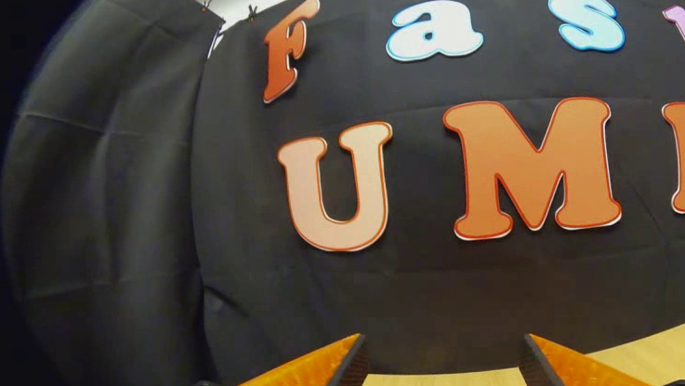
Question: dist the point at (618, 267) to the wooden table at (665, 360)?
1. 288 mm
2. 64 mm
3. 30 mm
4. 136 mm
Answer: 1. 288 mm

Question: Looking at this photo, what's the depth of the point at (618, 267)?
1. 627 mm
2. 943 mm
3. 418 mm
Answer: 3. 418 mm

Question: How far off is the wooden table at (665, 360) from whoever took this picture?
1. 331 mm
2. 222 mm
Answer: 2. 222 mm

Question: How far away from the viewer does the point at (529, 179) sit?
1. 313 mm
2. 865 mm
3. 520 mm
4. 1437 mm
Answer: 3. 520 mm

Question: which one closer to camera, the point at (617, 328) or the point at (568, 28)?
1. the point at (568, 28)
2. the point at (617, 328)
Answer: 2. the point at (617, 328)

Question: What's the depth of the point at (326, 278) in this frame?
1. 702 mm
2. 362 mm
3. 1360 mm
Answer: 1. 702 mm

